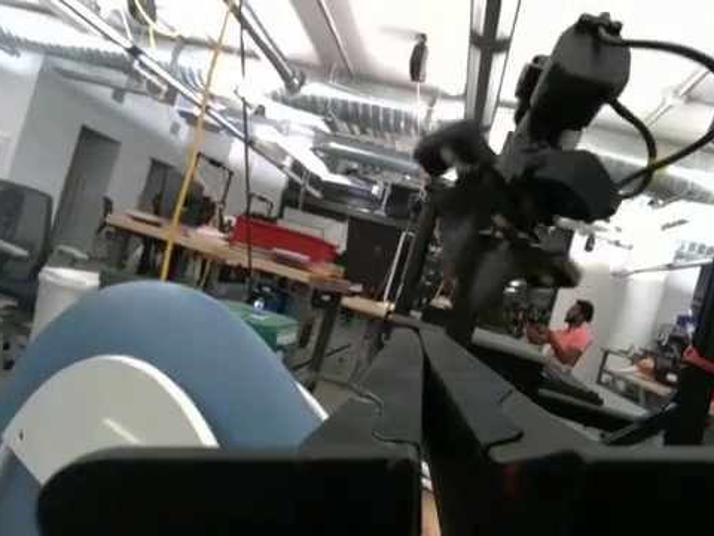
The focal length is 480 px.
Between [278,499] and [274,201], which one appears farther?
[274,201]

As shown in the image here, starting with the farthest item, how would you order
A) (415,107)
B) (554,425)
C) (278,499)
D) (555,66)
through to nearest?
(415,107)
(555,66)
(554,425)
(278,499)

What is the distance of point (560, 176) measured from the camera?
37.8 cm

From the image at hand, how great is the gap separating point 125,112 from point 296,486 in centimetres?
565.3

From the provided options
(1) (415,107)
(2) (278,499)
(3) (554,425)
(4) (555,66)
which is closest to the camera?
(2) (278,499)

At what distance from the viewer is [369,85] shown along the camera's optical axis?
164.90 inches

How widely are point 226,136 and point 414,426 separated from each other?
5.129 metres

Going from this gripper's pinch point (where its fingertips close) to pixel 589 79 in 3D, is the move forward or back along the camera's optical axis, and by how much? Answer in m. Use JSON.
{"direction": "forward", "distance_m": 0.257}

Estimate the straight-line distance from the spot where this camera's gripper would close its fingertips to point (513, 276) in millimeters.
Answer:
321

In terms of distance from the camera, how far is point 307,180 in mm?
5015

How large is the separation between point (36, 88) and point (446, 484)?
5586mm

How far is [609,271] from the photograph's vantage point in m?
4.447

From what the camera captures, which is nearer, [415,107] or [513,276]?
[513,276]

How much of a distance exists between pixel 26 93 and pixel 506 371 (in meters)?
5.090

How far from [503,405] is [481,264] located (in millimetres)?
340

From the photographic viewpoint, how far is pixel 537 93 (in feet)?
1.322

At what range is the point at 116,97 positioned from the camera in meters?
4.904

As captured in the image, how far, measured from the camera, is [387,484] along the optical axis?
0.034 meters

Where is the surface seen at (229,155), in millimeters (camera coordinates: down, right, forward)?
(-1108, -1251, 4812)

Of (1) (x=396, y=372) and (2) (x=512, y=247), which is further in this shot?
(2) (x=512, y=247)

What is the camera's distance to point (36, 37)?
4.287 metres

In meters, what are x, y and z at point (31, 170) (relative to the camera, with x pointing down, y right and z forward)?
(-0.897, -2.991, 4.525)

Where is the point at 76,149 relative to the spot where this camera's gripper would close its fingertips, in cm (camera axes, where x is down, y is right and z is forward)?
(-117.0, -273.8, 466.0)

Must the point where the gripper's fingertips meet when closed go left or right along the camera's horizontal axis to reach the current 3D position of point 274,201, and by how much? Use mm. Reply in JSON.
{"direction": "left", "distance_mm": 860}

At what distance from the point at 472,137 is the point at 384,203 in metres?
4.610

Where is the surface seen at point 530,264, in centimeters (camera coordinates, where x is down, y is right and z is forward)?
(-0.3, 15.1, 41.2)

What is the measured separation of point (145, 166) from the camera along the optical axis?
505.7 centimetres
